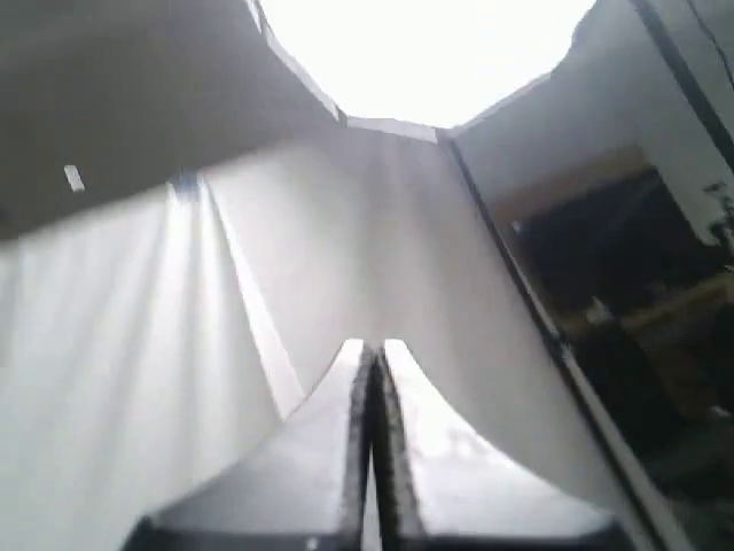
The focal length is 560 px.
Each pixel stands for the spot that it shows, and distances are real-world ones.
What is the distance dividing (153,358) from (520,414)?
650mm

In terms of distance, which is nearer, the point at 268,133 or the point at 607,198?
the point at 268,133

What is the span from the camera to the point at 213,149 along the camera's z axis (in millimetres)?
1155

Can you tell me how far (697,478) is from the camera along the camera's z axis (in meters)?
2.285

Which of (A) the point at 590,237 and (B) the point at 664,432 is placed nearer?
(B) the point at 664,432

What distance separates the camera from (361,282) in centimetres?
91.6

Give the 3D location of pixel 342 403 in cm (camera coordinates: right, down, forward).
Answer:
(-0.4, 2.3, 8.7)

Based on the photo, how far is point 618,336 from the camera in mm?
2745

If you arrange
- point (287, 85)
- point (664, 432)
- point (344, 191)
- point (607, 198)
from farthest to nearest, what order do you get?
1. point (607, 198)
2. point (664, 432)
3. point (287, 85)
4. point (344, 191)

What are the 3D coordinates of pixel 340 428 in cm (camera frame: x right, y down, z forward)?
(-0.4, 2.5, 7.9)

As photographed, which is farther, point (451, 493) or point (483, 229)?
point (483, 229)

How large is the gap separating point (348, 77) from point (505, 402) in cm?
64.0

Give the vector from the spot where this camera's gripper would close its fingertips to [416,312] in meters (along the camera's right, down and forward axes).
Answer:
(0.085, 0.070, 0.844)

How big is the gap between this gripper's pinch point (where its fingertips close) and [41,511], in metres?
0.644

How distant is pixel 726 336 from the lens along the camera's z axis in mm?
2651

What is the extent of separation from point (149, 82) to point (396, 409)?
1.252m

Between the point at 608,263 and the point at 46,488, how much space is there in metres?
2.707

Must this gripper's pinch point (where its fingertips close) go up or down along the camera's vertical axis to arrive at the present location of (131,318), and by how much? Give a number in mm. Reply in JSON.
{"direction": "down", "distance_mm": 48}

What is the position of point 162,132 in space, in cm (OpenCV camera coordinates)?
(-41.7, -24.4, 116.3)

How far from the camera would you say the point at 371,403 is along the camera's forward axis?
9.7 cm

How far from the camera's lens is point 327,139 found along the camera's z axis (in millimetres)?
970

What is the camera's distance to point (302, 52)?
0.683 meters

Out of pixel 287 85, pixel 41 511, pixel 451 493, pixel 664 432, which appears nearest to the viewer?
pixel 451 493

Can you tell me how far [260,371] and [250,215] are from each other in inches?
8.95

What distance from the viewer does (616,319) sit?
2.771 metres

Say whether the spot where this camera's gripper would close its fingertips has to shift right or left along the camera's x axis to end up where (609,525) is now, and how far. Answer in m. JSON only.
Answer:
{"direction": "right", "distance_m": 0.021}

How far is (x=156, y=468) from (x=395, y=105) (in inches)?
21.66
